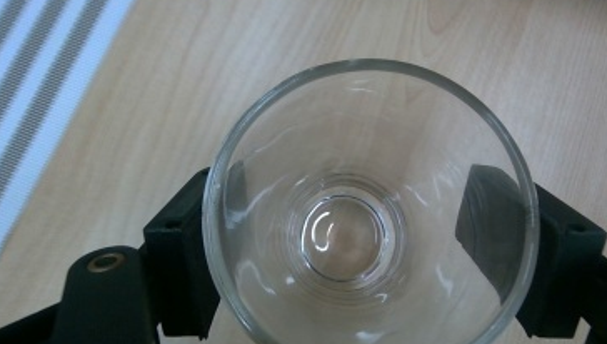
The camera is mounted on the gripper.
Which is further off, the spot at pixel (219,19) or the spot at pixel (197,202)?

spot at pixel (219,19)

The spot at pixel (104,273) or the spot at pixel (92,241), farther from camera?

spot at pixel (92,241)

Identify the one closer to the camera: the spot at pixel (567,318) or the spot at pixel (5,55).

spot at pixel (567,318)

